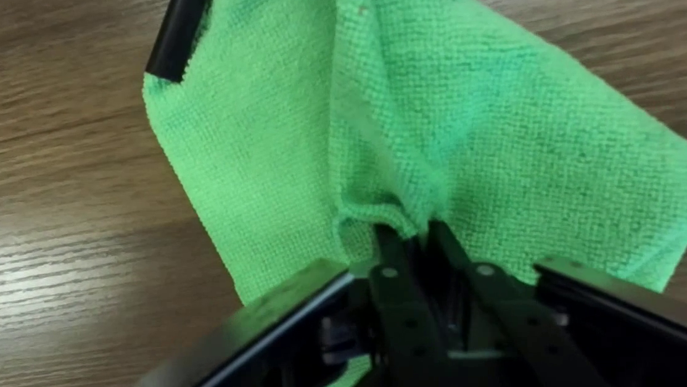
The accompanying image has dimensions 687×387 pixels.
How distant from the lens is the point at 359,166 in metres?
0.16

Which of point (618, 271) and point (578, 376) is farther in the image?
point (618, 271)

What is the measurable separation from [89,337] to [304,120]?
138mm

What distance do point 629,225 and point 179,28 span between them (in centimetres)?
16.7

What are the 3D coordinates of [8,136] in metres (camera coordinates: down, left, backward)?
(-0.023, 0.136, -0.184)

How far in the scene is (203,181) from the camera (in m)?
0.17

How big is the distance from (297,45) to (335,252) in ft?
0.25

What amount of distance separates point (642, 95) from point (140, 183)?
19.0 cm

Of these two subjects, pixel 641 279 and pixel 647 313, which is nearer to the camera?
pixel 647 313

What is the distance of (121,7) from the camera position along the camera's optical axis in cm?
17.0

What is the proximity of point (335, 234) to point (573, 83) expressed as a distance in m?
0.10

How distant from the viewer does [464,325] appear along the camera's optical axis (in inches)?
3.97

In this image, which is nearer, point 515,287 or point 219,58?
point 515,287

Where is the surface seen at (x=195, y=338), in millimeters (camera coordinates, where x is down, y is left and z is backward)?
(63, 64, -194)

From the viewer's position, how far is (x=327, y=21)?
0.520ft

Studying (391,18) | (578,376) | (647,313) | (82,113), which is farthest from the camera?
(82,113)

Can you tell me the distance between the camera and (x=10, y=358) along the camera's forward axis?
0.20 m

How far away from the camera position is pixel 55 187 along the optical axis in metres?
0.19

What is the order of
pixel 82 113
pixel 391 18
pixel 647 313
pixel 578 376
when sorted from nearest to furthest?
pixel 578 376
pixel 647 313
pixel 391 18
pixel 82 113

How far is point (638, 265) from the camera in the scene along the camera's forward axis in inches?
5.95

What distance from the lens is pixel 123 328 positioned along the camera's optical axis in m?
0.20

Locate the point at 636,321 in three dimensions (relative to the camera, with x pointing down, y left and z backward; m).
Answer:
(0.030, -0.068, -0.105)

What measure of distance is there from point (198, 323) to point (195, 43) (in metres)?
0.11
